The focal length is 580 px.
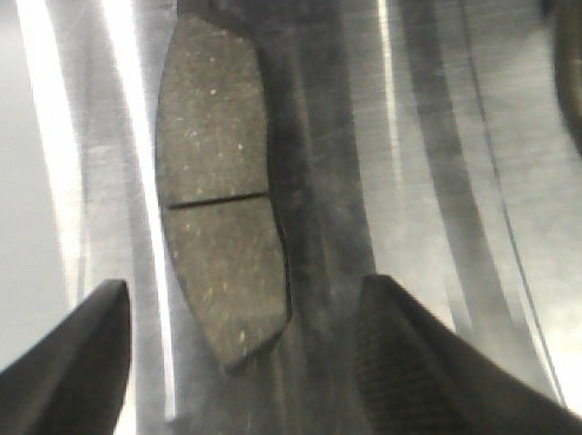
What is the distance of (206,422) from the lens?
0.190 m

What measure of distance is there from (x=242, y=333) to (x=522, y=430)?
0.118 m

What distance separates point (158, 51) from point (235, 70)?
0.086 ft

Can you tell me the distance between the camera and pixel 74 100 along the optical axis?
0.173m

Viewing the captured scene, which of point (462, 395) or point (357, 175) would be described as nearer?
point (462, 395)

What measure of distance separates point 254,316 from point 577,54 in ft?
0.398

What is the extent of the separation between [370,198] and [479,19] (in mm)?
63

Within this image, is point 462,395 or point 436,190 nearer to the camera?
point 462,395

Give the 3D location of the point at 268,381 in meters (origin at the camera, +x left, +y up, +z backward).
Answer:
(0.007, -0.051, -0.188)

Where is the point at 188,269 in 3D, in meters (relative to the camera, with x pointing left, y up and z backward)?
(0.030, -0.015, -0.173)

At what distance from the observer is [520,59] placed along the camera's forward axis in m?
0.177

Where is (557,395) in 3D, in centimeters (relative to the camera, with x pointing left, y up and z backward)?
(-8.2, -5.5, -19.4)

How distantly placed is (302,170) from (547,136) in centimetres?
7.4

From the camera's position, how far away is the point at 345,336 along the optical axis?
0.614ft

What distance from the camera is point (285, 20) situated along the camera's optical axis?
17.2 cm

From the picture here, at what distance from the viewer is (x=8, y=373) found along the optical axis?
0.079 m

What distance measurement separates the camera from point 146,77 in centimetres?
17.2

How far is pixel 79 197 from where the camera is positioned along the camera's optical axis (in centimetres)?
17.7

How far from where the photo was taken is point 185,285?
0.571ft

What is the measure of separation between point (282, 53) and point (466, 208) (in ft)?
0.241
